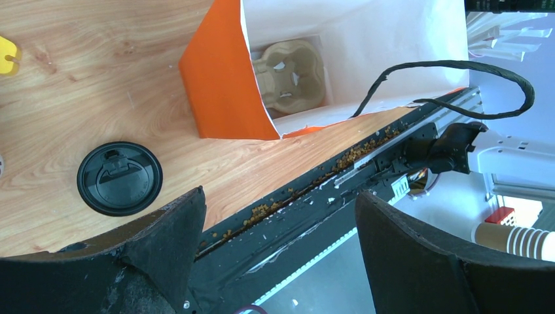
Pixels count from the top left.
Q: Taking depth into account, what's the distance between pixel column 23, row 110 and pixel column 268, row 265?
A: around 0.394 metres
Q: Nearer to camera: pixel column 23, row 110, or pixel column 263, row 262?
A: pixel column 23, row 110
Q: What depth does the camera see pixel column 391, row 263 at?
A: around 0.100 metres
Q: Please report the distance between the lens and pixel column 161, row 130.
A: around 0.392 metres
